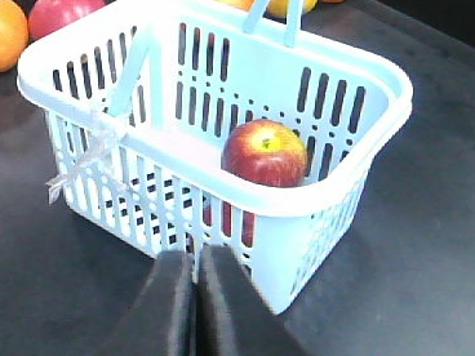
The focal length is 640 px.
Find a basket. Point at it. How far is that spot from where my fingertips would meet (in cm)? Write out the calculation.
Where the fingertips would meet: pixel (196, 291), depth: about 12.0 cm
Basket: pixel (116, 123), depth: about 42.4 cm
Ahead = object depth - fingertip depth = 42.4 - 12.0 = 30.4 cm
Right of the fingertips: about -5.2 cm
Down from the fingertips: about -3.7 cm
Total distance = sqrt(ahead^2 + right^2 + down^2) = sqrt(30.4^2 + (-5.2)^2 + (-3.7)^2) = 31.1 cm
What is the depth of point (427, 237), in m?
0.559
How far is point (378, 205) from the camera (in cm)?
59.0
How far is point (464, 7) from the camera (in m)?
0.827
